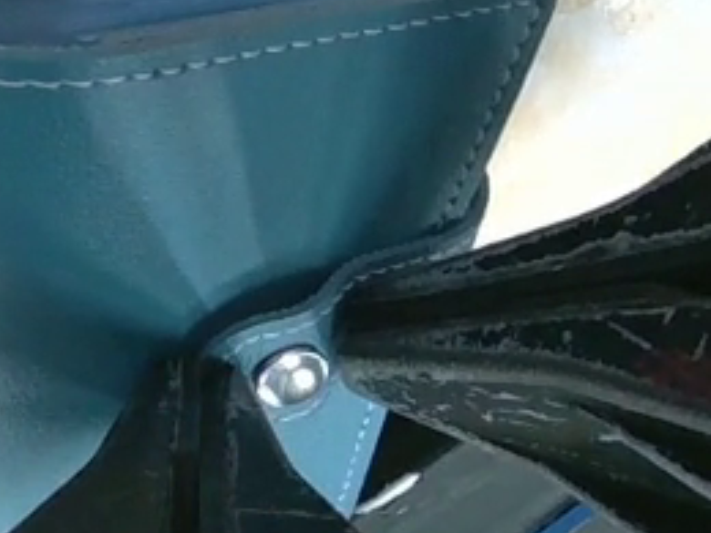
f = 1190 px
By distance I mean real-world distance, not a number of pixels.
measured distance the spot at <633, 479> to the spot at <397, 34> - 6 cm
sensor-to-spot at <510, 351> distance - 13 cm
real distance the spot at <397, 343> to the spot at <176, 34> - 5 cm
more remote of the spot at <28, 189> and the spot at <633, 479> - the spot at <633, 479>
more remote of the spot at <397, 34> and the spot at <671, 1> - the spot at <671, 1>
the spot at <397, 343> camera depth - 14 cm
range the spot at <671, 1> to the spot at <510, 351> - 8 cm
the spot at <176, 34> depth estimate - 11 cm
